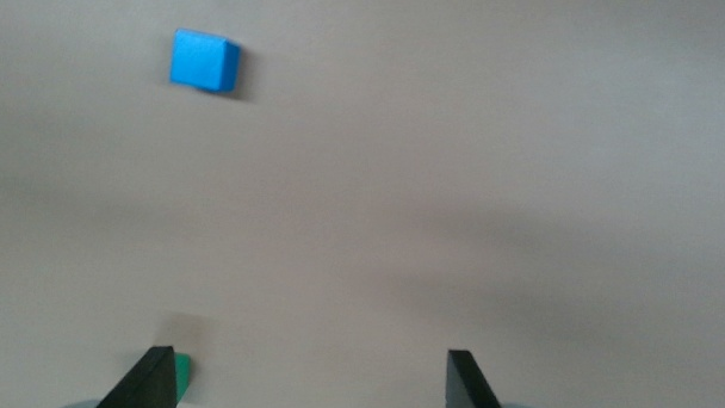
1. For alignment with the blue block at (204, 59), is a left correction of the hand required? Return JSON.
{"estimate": true}
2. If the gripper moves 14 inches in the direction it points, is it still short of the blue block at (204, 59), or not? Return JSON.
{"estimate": false}
